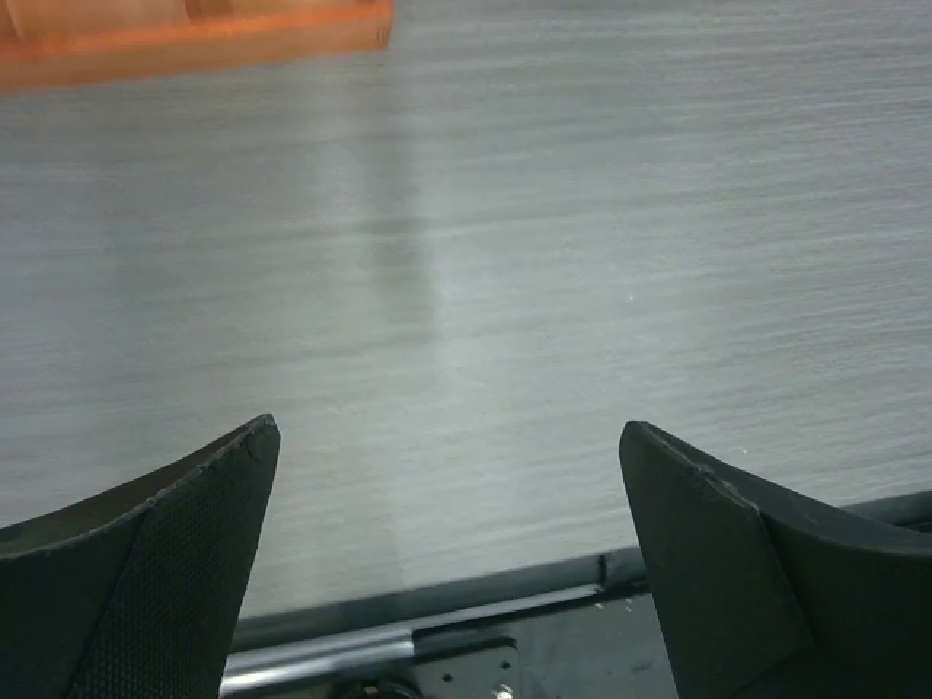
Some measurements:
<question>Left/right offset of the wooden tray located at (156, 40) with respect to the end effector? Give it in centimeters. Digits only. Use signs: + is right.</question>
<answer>-13.3</answer>
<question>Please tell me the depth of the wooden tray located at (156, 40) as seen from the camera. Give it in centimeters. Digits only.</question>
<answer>25.1</answer>
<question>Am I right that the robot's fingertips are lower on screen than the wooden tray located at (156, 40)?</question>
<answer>yes</answer>
